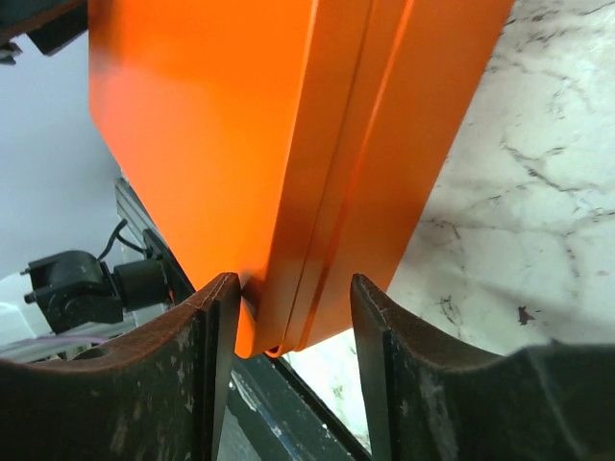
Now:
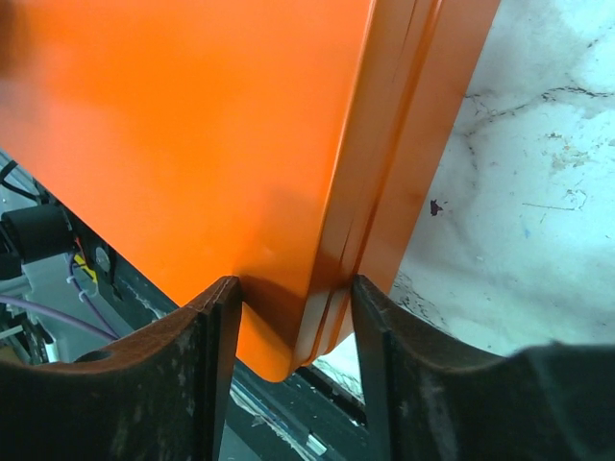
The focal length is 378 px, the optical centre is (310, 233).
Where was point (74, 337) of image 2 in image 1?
hidden
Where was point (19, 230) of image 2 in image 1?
[124, 281]
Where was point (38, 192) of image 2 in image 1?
[146, 246]
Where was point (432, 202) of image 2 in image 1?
[521, 308]
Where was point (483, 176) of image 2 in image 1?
[588, 286]
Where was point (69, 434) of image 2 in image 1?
on the gripper
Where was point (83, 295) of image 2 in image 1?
hidden
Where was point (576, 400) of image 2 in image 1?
on the gripper
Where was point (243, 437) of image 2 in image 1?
out of view
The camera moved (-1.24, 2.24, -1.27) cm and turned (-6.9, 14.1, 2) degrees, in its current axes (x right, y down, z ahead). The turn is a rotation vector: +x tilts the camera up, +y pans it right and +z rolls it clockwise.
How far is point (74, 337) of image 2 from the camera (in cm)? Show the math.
Match in image 1: hidden, so can't triangulate
Depth by eye ≈ 59.0 cm
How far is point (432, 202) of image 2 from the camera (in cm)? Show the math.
Match in image 1: (521, 308)
Lens distortion: small
With the camera's turn undone = (521, 308) rotated by (6.9, -14.1, -2) degrees = (411, 251)
Shift in y = 251 - 202 = 49 px
Pixels from centre = 251 - 233 = 18 px
Depth = (focal length · move down - pixels from centre · move ahead) / shift = (378 · 2.24 - 18 · (-1.27)) / 49 = (846.72 - (-22.86)) / 49 = 869.58 / 49 = 17.7 cm
